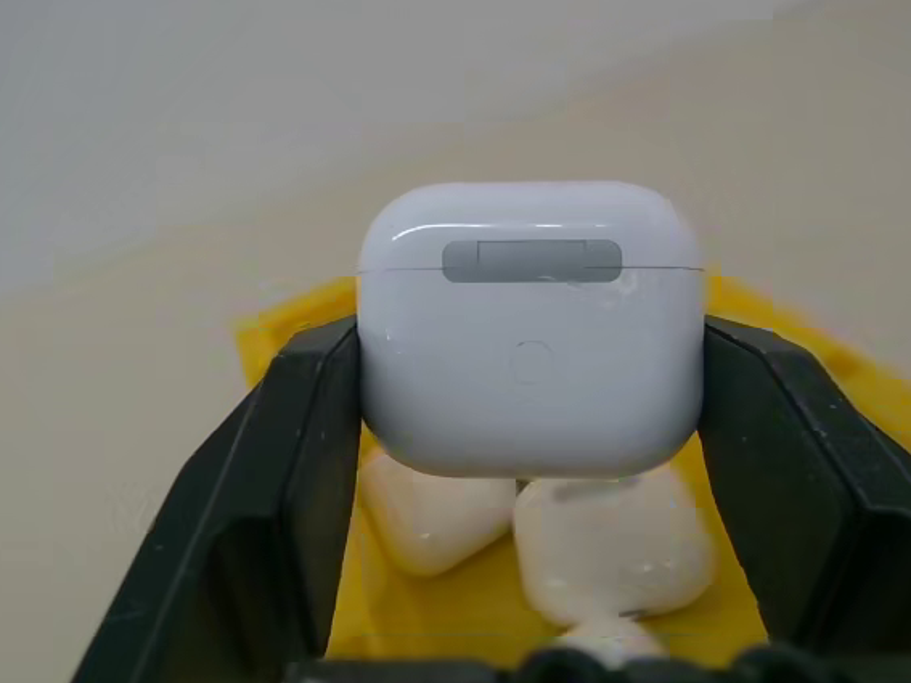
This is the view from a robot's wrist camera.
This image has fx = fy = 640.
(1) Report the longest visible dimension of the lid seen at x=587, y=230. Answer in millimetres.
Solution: Roughly 45 millimetres
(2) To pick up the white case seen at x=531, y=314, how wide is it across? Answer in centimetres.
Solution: Roughly 4.8 centimetres
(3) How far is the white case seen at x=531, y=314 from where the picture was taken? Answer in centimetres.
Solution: Roughly 8.6 centimetres
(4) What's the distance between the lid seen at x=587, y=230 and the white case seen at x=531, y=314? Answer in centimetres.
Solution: Roughly 1.4 centimetres
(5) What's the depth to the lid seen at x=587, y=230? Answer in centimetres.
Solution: Roughly 8.6 centimetres
